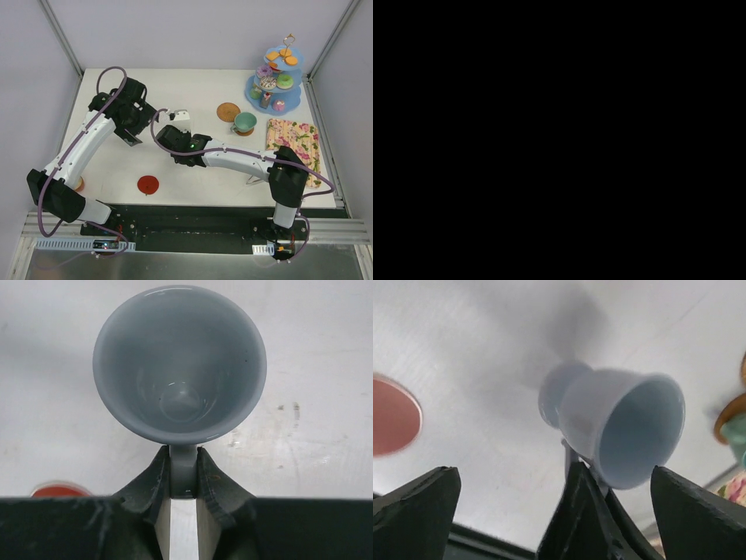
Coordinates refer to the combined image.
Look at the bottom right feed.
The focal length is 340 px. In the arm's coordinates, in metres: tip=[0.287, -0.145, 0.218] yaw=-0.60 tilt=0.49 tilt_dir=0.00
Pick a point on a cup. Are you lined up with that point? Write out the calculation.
Cup: pixel (620, 428)
Spot straight below the gripper: (464, 336)
Error right in the picture: about 0.097 m
Error up in the picture: about -0.057 m
Picture right, in the arm's axes = (cos(yaw), sin(yaw)) = (cos(-0.60), sin(-0.60)) = (0.825, -0.565)
Picture up, in the arm's axes = (-sin(yaw), cos(yaw)) = (0.565, 0.825)
Move = error right * picture right + error up * picture up = 0.097 * (0.825, -0.565) + (-0.057) * (0.565, 0.825) = (0.048, -0.102) m
Goal = tip + move = (0.287, -0.145) + (0.048, -0.102) = (0.335, -0.247) m
Length of the move = sqrt(0.048^2 + (-0.102)^2) = 0.113 m
Lined up (within 0.02 m)? 0.113 >= 0.02, so no
